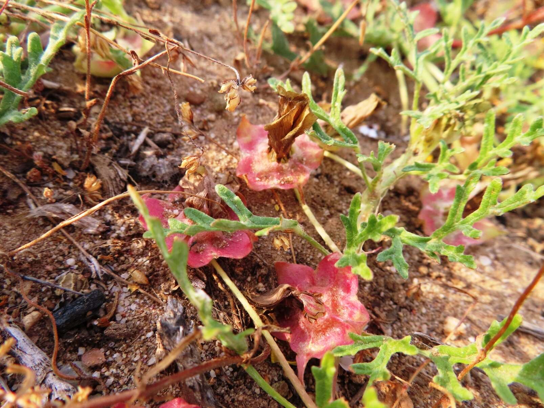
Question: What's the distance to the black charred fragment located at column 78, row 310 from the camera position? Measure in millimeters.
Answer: Somewhere near 123 mm.

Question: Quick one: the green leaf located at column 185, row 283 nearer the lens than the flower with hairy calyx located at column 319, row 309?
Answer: Yes

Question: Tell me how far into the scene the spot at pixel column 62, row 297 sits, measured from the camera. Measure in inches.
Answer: Estimated at 4.9 in.

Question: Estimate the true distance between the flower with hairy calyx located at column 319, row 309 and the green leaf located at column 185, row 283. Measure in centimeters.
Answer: I get 4.0 cm.

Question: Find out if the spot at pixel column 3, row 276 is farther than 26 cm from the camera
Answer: No

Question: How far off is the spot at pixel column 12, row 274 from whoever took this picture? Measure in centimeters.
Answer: Looks like 12.4 cm.

